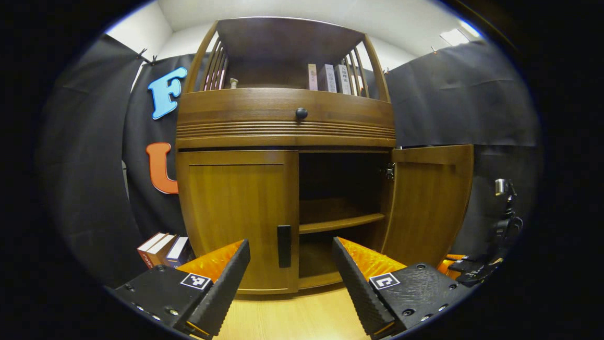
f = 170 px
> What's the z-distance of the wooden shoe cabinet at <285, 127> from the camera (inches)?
Around 13.3 inches.
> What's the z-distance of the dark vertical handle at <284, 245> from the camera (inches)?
Around 13.6 inches.
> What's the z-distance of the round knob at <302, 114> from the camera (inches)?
Around 13.1 inches.
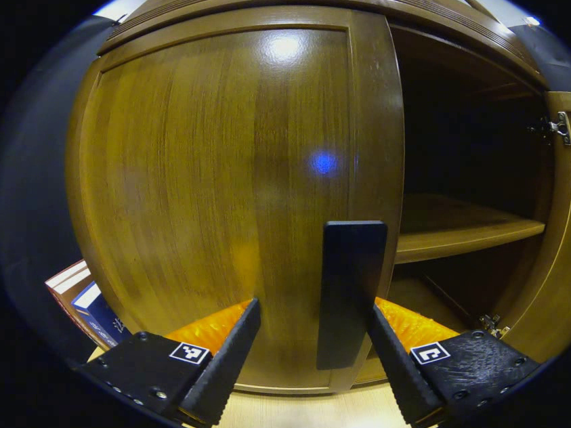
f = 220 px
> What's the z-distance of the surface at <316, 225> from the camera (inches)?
Around 5.1 inches.
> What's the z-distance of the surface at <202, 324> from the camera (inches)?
Around 4.1 inches.
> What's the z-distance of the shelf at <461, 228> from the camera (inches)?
Around 6.7 inches.
